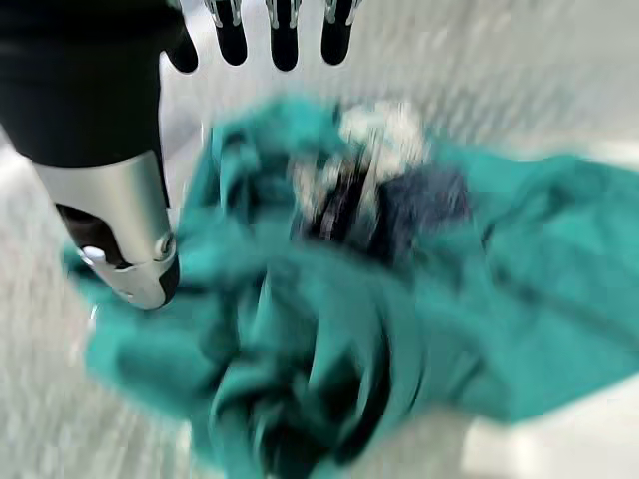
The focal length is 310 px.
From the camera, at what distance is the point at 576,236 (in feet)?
0.45

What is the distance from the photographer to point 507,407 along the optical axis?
114mm

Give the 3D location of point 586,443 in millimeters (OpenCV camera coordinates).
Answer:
(131, 88, 144)

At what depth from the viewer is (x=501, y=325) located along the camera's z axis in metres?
0.12

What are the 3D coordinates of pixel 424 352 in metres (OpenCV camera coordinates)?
(0.045, 0.037, 0.117)

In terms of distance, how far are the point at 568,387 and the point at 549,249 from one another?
0.183 ft

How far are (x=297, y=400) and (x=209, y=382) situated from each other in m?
0.03

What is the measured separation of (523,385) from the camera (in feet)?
0.38

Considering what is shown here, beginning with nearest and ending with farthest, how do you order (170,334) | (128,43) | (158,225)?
(128,43) → (158,225) → (170,334)

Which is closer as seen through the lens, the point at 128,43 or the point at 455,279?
the point at 128,43

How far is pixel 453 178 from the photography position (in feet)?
0.50

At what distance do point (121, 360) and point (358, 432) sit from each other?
8.6 cm

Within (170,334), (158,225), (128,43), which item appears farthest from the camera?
(170,334)

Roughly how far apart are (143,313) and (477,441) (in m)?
0.16

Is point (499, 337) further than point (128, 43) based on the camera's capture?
Yes

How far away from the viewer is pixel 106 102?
39 mm

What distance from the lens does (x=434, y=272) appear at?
137 millimetres

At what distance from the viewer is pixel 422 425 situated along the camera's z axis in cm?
15.8

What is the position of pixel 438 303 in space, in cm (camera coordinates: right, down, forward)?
(5.5, 2.0, 12.8)

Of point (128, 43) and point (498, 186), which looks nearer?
point (128, 43)

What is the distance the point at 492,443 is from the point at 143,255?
0.580 feet

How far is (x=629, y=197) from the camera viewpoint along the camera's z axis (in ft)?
0.44

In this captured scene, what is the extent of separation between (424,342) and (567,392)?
0.05 m
